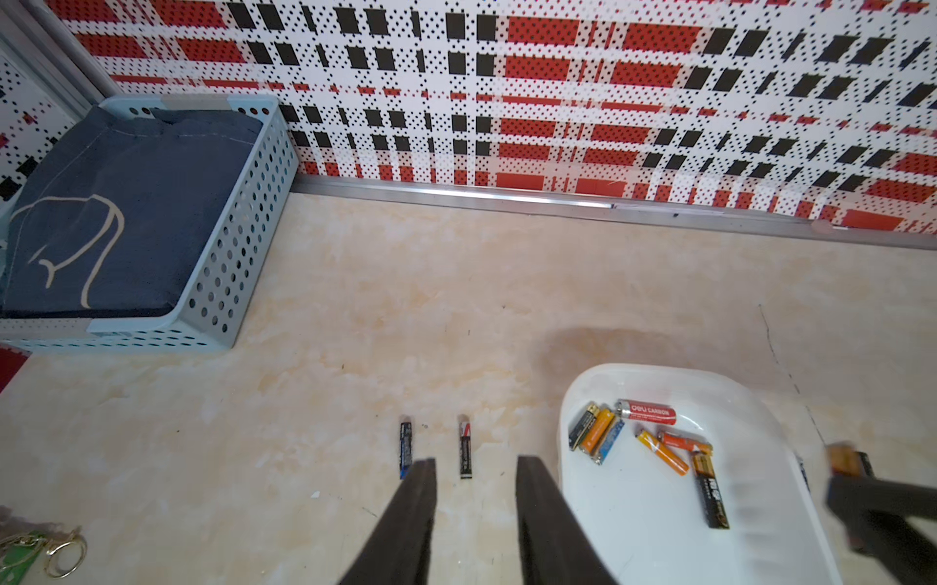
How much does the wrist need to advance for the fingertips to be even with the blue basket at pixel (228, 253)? around 242 millimetres
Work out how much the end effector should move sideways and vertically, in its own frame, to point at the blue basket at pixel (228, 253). left by 241 millimetres, then down by 29 millimetres
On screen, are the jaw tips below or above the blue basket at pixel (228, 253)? below
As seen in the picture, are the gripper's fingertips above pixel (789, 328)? no
